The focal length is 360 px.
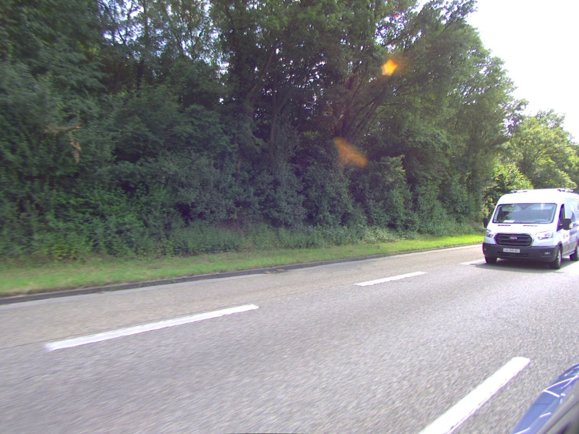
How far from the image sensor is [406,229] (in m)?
23.2

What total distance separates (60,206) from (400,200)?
17981mm

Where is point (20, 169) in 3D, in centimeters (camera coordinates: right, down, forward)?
(-690, -119, 878)

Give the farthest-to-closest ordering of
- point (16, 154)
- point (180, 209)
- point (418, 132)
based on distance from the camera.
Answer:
point (418, 132), point (180, 209), point (16, 154)

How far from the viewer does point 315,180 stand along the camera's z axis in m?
18.7

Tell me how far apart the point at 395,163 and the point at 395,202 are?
7.97 feet

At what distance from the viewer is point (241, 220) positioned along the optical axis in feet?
49.8

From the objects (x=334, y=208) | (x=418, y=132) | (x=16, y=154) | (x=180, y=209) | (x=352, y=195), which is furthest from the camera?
(x=418, y=132)

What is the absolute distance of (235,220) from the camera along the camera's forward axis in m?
14.9

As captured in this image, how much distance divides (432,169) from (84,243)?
24251 millimetres

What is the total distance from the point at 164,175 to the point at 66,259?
3937 mm

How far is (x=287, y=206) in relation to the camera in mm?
15941

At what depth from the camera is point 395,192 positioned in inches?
877

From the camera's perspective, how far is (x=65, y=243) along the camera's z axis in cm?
929

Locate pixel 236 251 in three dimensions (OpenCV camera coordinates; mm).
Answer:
(-1878, 1163, 12545)

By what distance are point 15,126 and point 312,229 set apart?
11983 mm

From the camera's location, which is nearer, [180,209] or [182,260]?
[182,260]

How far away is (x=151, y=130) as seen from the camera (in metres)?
12.7

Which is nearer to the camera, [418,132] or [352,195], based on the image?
[352,195]

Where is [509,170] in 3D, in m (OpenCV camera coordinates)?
(22.85, -4.71, 38.92)

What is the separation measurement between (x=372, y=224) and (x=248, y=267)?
41.8 feet

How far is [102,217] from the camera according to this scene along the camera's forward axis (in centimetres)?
1048

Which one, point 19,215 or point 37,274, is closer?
point 37,274
